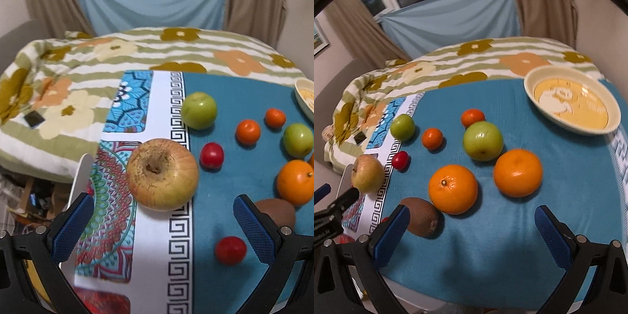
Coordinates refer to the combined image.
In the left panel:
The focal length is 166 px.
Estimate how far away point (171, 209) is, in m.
0.146
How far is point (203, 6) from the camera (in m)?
1.044
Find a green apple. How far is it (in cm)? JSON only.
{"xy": [199, 110], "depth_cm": 20.7}
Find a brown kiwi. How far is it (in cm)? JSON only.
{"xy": [280, 214], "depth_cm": 13.0}
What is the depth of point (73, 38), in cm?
108.8
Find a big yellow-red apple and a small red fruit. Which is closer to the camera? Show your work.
Big yellow-red apple: at (163, 174), depth ≈ 14.1 cm
Small red fruit: at (212, 155), depth ≈ 19.1 cm
Compare the depths: 14.1 < 19.1
Answer: big yellow-red apple
